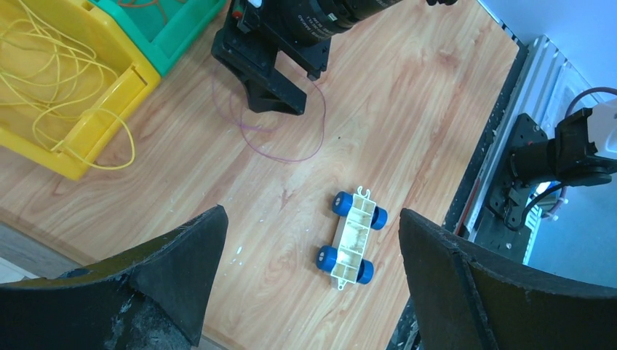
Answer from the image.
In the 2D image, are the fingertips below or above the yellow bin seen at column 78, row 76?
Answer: In the 2D image, the fingertips are below the yellow bin seen at column 78, row 76.
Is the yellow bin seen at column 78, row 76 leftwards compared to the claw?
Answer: Yep
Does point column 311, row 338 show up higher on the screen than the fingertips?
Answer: Nope.
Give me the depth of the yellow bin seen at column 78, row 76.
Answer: Looks like 11.4 inches.
